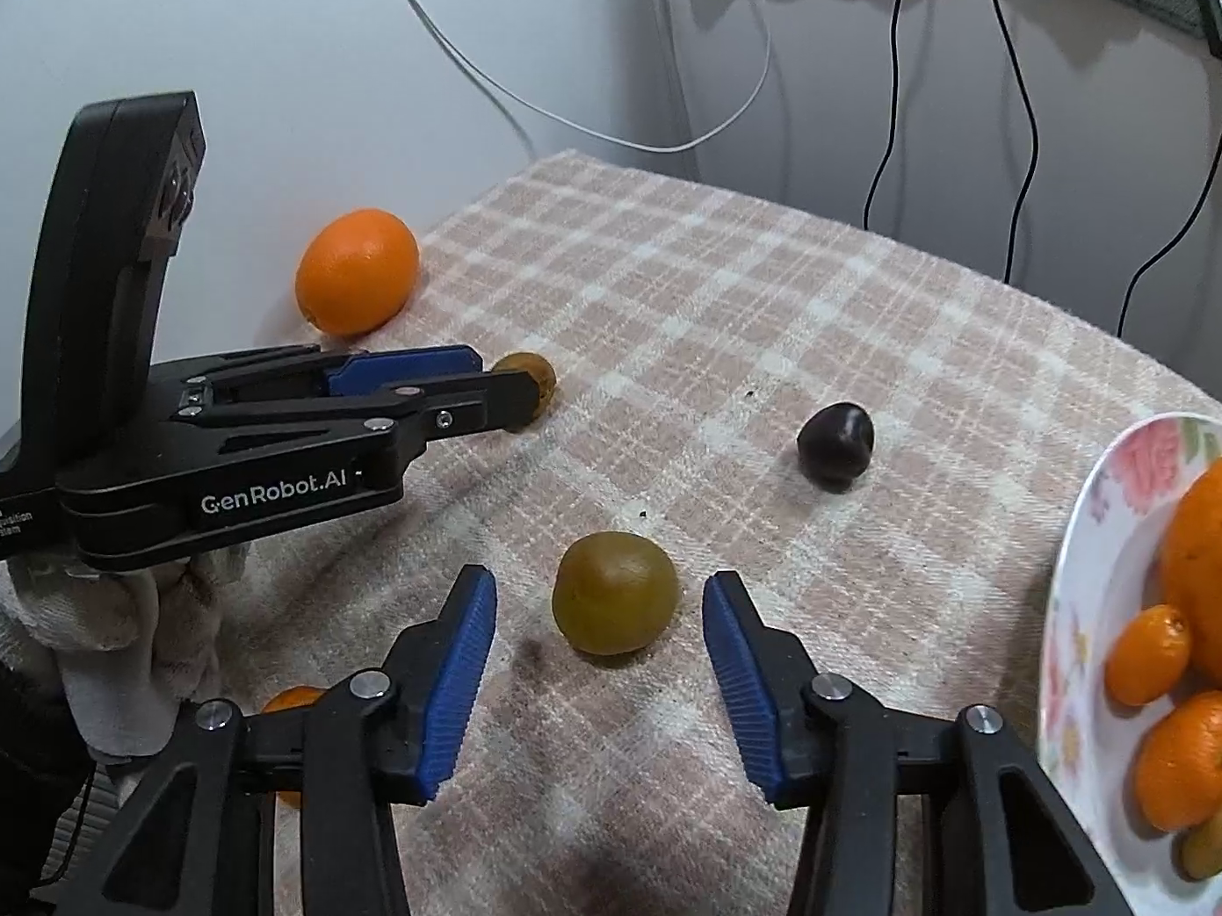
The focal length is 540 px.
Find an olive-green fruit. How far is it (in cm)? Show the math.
Position in the image: (616, 586)
Opposite edges: (603, 655), (628, 533)
Span in pixels = sqrt((628 - 603)^2 + (655 - 533)^2) = 125 px
Physical span ≈ 3.2 cm
Distance from the camera = focal length * physical span / span in pixels = 540 * 3.2 / 125 = 13.8 cm
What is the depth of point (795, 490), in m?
0.159
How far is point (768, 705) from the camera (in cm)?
7.5
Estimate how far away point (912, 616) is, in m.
0.125
